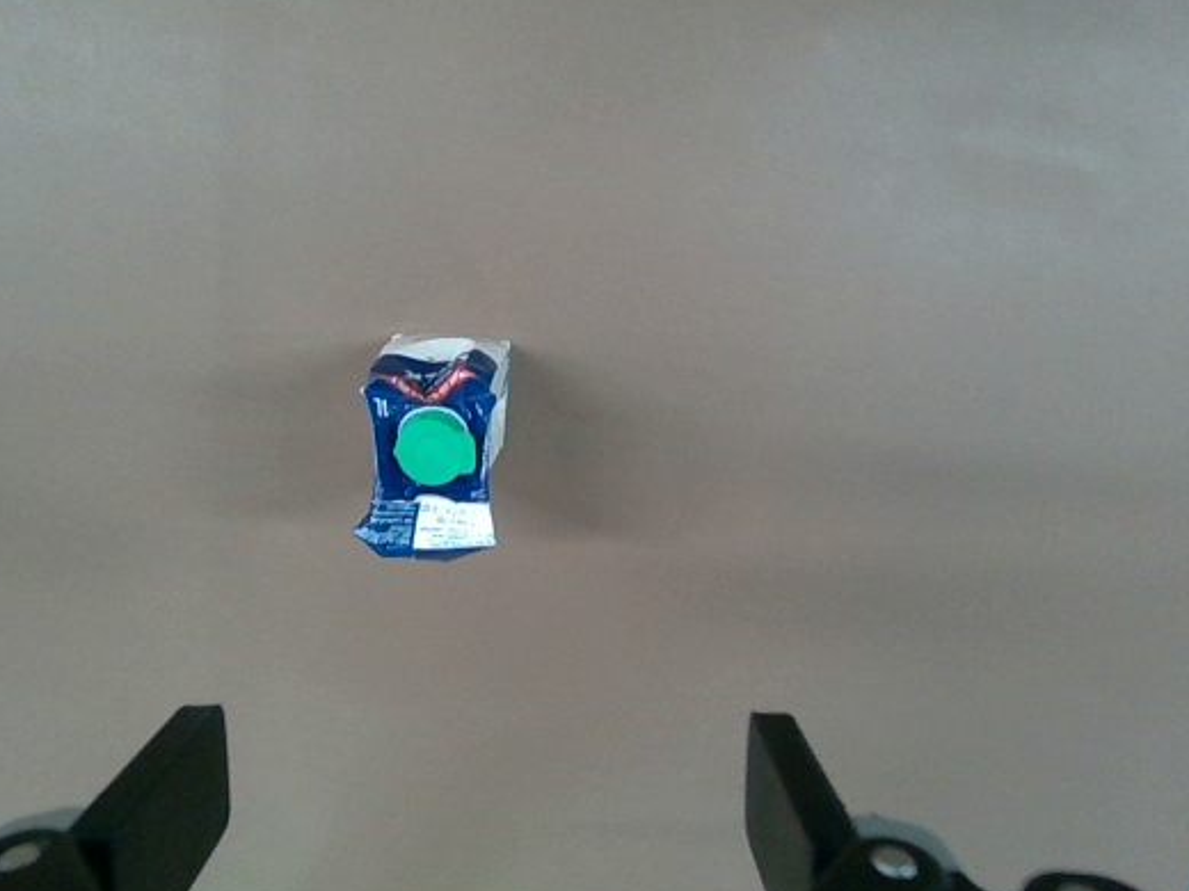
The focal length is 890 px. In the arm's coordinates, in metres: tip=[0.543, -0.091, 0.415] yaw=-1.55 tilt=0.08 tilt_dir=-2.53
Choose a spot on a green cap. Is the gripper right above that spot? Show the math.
Green cap: pixel (435, 453)
Spot straight below the gripper: (502, 391)
Error right in the image ≈ -0.028 m
Error up in the image ≈ 0.003 m
Image right, in the arm's axes = (cos(yaw), sin(yaw)) = (cos(-1.55), sin(-1.55)) = (0.021, -1.000)
Image up, in the arm's axes = (-sin(yaw), cos(yaw)) = (1.000, 0.021)
Move = error right × image right + error up × image up = -0.028 × (0.021, -1.000) + 0.003 × (1.000, 0.021) = (0.002, 0.028) m
Target = tip + move = (0.543, -0.091) + (0.002, 0.028) = (0.545, -0.063) m
Distance to move = √(0.002² + 0.028²) = 0.028 m
Lined up (within 0.02 m)? 0.028 ≥ 0.02, so no
